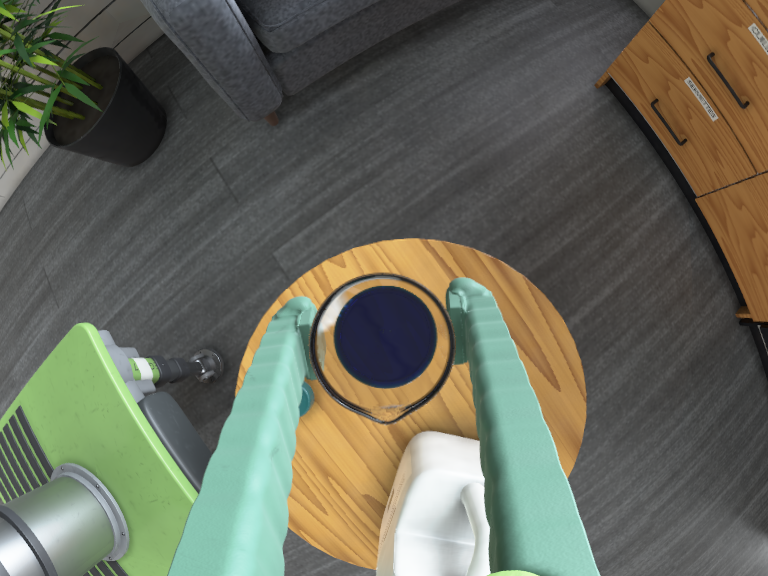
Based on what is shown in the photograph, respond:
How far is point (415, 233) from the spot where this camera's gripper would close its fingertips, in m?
0.78

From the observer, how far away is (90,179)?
1.04 meters

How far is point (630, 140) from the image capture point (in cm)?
97.1

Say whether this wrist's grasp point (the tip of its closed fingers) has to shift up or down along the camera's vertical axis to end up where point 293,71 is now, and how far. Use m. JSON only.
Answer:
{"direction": "up", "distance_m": 0.512}

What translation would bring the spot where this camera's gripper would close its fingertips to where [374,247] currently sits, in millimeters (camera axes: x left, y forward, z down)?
(11, 254, -71)

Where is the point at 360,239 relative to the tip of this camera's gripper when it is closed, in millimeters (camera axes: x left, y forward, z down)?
(60, 760, -144)

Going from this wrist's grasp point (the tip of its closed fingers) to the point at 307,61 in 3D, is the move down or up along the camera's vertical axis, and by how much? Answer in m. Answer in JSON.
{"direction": "up", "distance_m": 0.535}

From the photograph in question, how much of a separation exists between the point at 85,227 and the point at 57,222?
0.555ft

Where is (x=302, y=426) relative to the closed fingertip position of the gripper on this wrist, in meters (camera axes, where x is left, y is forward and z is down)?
(0.106, 0.249, 0.160)

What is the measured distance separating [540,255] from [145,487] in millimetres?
1006

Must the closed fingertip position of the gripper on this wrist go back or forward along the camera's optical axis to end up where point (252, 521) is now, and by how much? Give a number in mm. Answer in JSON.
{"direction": "back", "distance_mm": 159}

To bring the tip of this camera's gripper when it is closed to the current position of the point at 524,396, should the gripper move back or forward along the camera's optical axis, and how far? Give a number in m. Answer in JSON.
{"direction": "back", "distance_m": 0.124}

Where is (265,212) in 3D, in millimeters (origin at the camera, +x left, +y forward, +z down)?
(318, 1007, -203)

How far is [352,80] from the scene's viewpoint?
101.2 cm

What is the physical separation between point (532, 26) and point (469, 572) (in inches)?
53.57

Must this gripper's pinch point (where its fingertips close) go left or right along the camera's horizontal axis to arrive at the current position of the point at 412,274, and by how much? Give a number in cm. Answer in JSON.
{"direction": "right", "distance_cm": 3.6}

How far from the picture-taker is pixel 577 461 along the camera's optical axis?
944 mm

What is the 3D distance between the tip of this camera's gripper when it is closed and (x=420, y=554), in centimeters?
22.3

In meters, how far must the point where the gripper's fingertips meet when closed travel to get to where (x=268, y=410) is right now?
0.12

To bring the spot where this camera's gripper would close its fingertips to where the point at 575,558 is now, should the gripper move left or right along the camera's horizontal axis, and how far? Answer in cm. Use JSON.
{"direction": "right", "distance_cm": 3.5}
